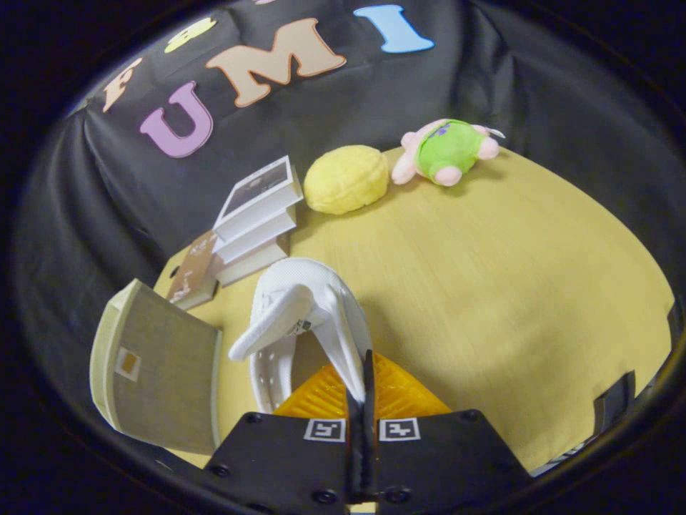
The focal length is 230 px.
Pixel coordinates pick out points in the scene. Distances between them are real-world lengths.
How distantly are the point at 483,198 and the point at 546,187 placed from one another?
0.464ft

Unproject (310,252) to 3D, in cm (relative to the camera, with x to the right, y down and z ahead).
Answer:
(-5.6, -1.1, 39.7)

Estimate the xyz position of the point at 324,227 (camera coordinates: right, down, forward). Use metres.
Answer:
(-0.036, -0.066, 0.438)

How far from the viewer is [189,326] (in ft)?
0.886

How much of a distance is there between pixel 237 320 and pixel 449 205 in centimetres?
40.4

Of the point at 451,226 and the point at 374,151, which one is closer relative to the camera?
the point at 451,226

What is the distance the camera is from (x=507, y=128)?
1.739 feet

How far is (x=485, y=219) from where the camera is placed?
29.8cm

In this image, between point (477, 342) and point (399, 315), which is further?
point (399, 315)

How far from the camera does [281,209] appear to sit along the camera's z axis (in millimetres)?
381

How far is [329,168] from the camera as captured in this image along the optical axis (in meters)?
0.376

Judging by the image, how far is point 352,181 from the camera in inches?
14.33

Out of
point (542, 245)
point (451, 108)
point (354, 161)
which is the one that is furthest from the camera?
point (451, 108)

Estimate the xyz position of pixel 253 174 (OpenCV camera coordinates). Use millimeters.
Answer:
(-239, -248, 551)

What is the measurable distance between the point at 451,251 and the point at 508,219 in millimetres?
115

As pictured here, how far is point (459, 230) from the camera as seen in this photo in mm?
305

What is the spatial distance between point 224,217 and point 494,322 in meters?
0.440

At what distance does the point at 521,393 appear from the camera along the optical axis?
0.128 meters

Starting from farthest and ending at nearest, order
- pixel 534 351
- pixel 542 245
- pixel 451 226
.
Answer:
pixel 451 226 > pixel 542 245 > pixel 534 351

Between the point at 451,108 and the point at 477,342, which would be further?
the point at 451,108

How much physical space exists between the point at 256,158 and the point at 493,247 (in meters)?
0.786

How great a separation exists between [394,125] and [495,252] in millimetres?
606

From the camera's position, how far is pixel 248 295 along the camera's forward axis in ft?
1.212
